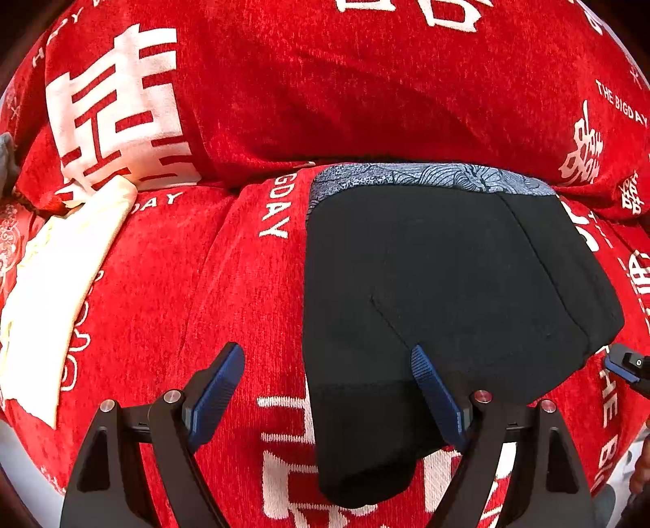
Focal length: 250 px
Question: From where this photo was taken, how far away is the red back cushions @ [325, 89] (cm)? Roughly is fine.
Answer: Somewhere near 24 cm.

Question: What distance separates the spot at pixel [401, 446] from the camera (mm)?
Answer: About 88 mm.

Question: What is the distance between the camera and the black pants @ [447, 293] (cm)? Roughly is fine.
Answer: 13 cm or so.

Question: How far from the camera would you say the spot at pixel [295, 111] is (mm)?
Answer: 267 mm, roughly.

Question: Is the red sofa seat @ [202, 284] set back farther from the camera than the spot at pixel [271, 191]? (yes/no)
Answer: no

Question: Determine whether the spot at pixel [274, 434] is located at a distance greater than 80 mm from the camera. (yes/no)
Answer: yes

